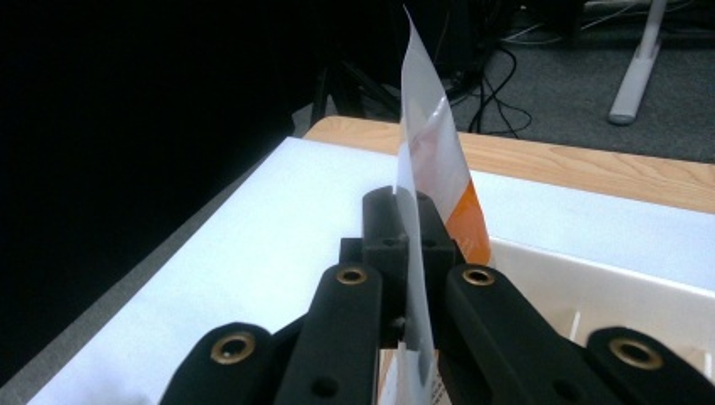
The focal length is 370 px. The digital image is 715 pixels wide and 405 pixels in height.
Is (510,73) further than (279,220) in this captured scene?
Yes

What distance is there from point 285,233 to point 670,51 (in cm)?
172.9

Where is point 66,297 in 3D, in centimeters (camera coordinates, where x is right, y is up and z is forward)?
(-80.9, -26.7, 101.3)

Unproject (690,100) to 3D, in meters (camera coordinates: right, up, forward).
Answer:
(1.094, 0.333, 1.195)

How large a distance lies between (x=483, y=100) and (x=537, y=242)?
133.3 centimetres

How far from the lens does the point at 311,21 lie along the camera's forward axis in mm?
1296

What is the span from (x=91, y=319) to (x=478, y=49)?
1.749 metres

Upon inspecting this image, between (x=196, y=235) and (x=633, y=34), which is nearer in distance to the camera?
(x=196, y=235)

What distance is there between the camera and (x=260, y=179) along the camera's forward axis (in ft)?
1.524

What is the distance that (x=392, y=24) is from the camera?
56.32 inches

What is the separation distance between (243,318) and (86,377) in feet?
0.508

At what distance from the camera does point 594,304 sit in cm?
18.3

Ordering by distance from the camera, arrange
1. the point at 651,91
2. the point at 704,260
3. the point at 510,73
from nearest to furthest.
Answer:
1. the point at 704,260
2. the point at 651,91
3. the point at 510,73

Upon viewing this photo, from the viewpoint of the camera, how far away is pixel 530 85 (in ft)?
4.901

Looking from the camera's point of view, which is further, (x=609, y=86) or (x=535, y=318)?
(x=609, y=86)

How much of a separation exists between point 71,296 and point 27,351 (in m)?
0.164

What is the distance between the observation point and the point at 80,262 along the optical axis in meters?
1.018

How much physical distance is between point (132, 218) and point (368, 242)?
122.9 centimetres

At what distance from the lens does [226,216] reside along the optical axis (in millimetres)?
434

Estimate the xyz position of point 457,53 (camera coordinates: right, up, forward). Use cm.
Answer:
(41.6, 61.3, 150.4)

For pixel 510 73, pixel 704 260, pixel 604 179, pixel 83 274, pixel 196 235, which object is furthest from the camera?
pixel 510 73

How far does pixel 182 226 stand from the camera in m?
1.287

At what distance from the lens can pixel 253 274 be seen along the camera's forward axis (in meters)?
0.362
